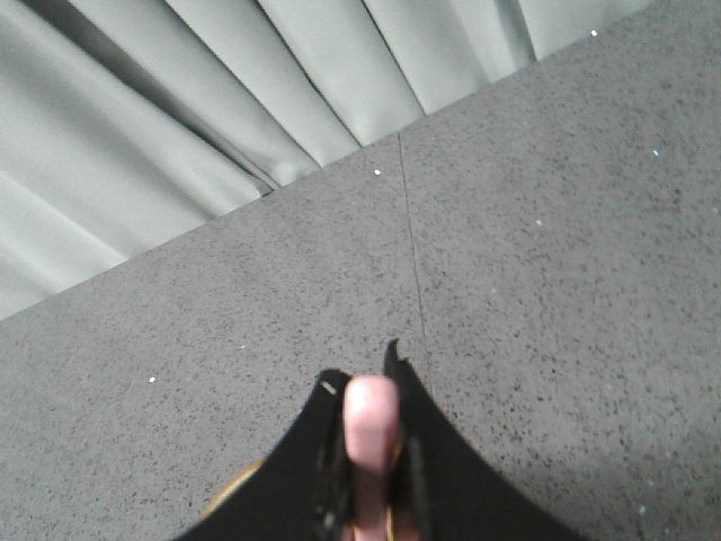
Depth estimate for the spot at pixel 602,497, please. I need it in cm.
Approximately 25.0 cm.
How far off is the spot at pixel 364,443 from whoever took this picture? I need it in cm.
Approximately 8.4 cm.
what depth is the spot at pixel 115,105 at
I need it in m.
Approximately 0.495 m.
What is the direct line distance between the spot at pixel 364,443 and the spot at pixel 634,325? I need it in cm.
Approximately 25.4 cm.
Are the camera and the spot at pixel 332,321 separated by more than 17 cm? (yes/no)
Yes.
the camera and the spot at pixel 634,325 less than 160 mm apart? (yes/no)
No.
